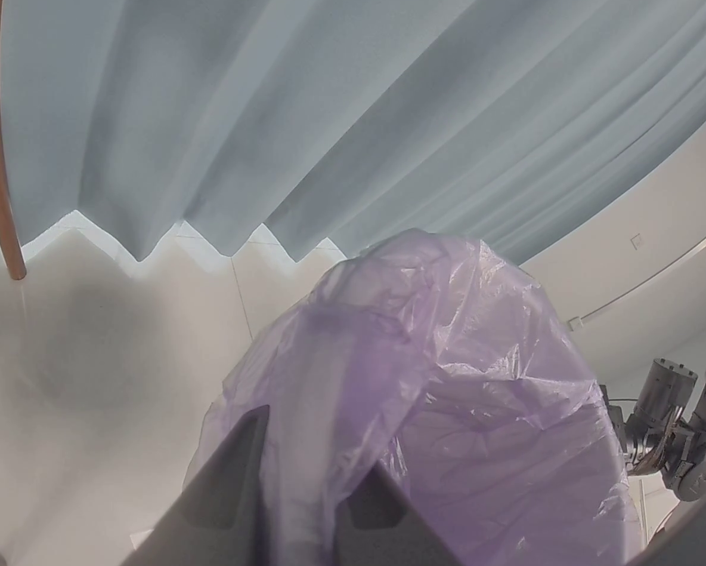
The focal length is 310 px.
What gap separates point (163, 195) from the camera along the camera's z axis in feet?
1.104

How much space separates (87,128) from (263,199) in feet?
0.935

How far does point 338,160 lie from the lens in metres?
0.549

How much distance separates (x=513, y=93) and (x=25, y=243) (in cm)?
90.4

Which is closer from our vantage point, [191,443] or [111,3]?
[111,3]

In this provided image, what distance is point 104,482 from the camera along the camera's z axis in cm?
29.5

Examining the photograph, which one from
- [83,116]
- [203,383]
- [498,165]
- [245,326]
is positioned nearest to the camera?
[83,116]

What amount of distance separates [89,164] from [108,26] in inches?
8.51

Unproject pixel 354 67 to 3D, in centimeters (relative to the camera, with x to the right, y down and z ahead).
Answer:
(1.2, -25.0, 31.5)

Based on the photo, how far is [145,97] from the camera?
249mm

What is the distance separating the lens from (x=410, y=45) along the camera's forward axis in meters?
0.292

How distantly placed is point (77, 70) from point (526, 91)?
2.419ft

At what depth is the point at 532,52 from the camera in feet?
1.216

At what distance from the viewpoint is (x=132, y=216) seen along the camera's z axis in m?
0.372

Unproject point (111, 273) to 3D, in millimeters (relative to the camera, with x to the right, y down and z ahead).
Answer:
(-405, -8, 421)

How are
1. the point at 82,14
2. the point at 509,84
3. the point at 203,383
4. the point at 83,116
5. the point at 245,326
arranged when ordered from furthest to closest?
the point at 245,326
the point at 203,383
the point at 509,84
the point at 83,116
the point at 82,14

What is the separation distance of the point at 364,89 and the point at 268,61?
12.0cm

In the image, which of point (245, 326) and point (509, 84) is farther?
point (245, 326)

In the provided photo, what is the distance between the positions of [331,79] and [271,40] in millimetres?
98

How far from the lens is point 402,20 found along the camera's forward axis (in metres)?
0.274

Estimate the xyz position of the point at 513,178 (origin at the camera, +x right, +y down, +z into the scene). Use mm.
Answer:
(468, -282, 827)

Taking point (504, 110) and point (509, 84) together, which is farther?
point (504, 110)

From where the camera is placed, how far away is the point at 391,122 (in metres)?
0.484
